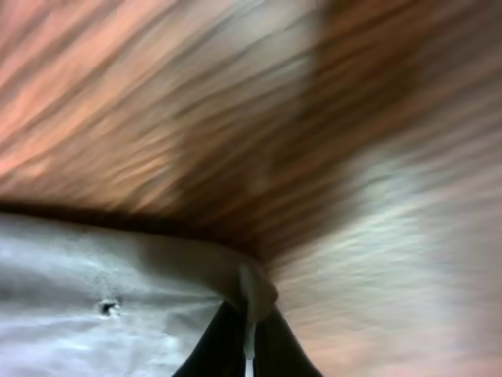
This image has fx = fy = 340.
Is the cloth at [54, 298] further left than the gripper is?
Yes.
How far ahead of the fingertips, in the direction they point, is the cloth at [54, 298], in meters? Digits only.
0.011
